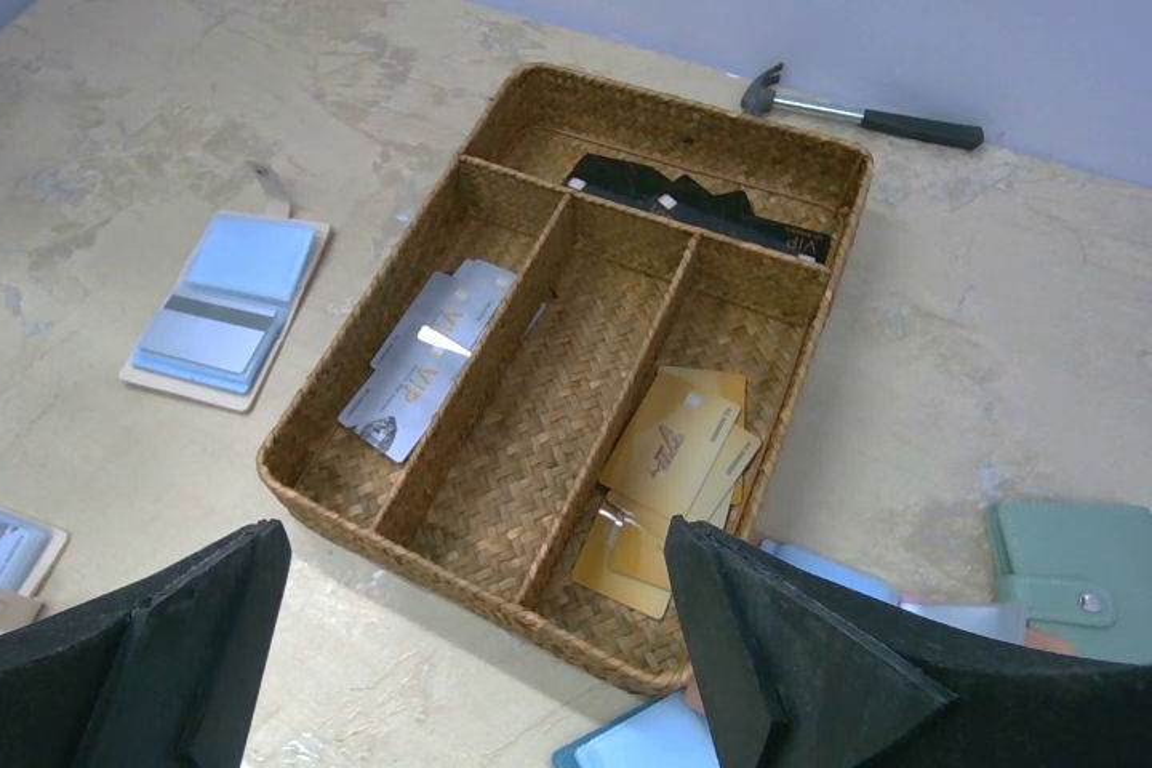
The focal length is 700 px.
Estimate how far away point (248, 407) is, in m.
0.47
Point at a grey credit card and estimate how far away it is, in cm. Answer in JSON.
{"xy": [207, 335], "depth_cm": 49.0}
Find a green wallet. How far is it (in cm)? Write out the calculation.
Pixel: (1069, 548)
Edges: (1070, 504), (1070, 639)
Apparent size = 639 - 504 = 135 px
Actual size ~ 6.9 cm
Distance = focal length * actual size / apparent size = 700 * 6.9 / 135 = 35.8 cm
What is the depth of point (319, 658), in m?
0.39
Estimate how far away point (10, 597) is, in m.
0.41
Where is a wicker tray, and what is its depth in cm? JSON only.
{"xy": [669, 295], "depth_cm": 39.9}
